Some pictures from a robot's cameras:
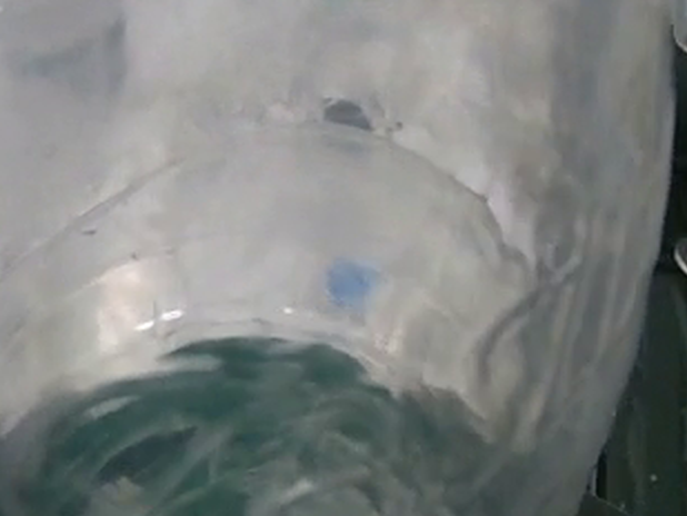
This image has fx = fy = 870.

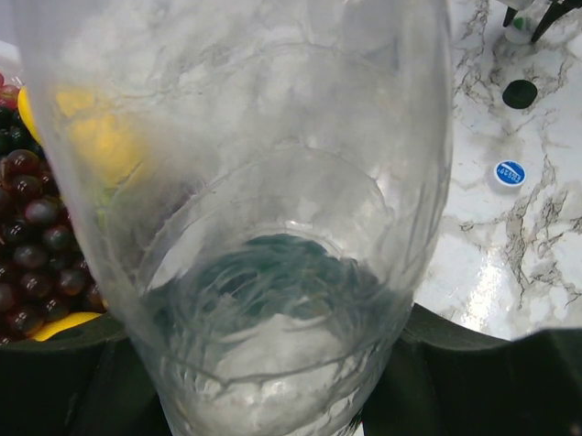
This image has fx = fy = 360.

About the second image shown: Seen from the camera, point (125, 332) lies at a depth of 8 cm.
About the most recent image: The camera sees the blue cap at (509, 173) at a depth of 33 cm.
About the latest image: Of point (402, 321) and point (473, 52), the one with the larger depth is point (473, 52).
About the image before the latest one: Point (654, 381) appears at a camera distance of 47 cm.
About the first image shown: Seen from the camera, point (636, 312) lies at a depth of 47 cm.
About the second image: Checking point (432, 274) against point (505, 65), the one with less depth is point (432, 274).
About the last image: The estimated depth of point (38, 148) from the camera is 31 cm.
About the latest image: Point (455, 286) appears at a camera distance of 31 cm.
